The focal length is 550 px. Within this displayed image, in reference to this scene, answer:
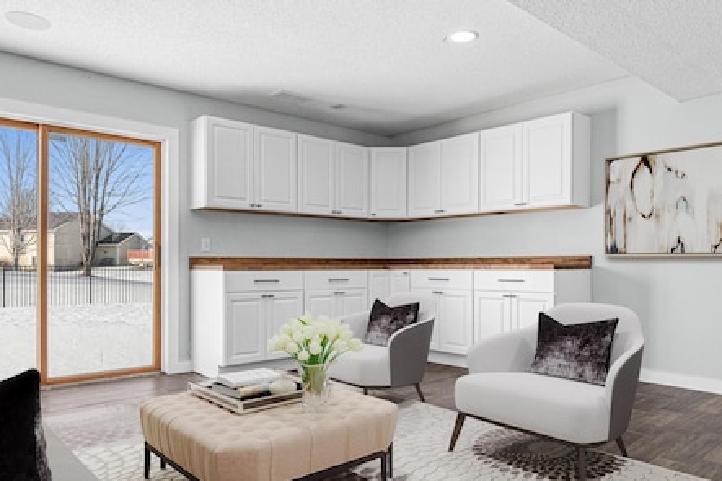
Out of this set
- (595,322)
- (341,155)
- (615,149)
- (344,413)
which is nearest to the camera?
(344,413)

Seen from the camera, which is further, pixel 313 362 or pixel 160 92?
pixel 160 92

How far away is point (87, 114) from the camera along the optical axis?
4.50m

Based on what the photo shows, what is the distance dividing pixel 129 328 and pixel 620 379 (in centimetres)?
405

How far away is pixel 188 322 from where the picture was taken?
5.02 m

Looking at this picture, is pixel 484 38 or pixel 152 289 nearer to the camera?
pixel 484 38

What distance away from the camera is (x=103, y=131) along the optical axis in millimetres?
4674

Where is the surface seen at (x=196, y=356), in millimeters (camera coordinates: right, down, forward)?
(-1484, 1052, 4945)

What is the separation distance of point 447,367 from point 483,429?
199 centimetres

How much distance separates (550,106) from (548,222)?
42.1 inches

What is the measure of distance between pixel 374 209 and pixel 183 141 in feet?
6.83

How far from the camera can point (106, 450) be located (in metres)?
2.85

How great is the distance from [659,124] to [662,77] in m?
0.72

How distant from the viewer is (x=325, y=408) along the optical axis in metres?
2.33

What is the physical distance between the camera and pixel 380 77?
4621 millimetres

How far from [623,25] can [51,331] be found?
4.59 metres

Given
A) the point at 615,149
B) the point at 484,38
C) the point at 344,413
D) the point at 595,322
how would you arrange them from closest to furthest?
the point at 344,413 < the point at 595,322 < the point at 484,38 < the point at 615,149

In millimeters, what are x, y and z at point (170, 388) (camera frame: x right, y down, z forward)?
(-1496, 1171, 4293)

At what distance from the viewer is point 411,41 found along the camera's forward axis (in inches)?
152

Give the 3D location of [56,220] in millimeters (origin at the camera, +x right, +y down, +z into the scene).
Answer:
(-2467, -150, 4534)

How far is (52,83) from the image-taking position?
14.3 feet

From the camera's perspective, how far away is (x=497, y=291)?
4.74 meters

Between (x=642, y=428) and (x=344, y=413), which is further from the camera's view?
(x=642, y=428)
